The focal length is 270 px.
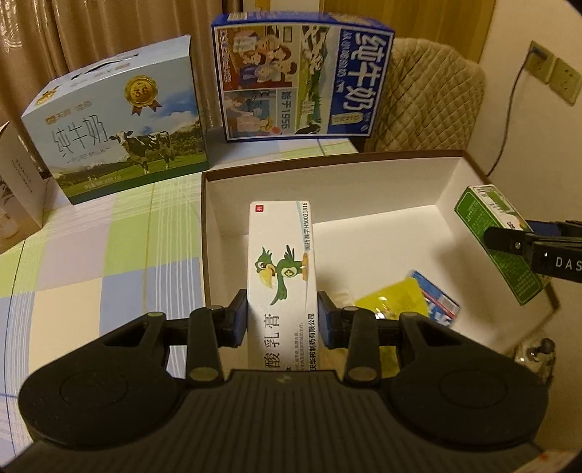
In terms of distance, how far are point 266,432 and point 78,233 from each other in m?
0.451

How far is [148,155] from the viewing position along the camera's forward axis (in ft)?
1.202

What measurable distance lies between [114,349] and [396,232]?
0.367 m

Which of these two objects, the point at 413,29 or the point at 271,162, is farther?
the point at 413,29

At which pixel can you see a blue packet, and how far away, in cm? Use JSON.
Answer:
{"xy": [437, 298], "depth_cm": 27.1}

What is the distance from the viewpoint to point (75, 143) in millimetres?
296

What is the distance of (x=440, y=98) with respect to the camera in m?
0.522

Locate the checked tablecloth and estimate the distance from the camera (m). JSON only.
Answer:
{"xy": [109, 247], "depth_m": 0.336}

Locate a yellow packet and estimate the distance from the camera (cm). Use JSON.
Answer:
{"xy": [397, 298], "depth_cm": 26.5}

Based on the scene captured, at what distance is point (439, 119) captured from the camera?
0.566 meters

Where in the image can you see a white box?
[15,197]

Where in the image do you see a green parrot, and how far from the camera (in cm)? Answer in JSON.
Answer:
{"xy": [282, 269], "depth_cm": 14.8}

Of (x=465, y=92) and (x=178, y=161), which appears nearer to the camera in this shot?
(x=178, y=161)

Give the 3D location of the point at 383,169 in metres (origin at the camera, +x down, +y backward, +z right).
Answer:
(-0.075, -0.304, 0.117)

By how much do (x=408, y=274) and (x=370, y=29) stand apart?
0.365 metres

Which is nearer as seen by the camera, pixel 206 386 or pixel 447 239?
pixel 206 386

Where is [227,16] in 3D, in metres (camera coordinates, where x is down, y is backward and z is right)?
(-0.339, -0.319, -0.091)

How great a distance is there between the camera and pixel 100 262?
1.054 ft

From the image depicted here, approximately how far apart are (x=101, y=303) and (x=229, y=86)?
0.368 metres

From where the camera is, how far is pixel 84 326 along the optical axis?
0.266 metres

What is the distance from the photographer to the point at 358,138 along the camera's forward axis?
0.493 meters

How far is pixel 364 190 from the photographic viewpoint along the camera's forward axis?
1.081 ft
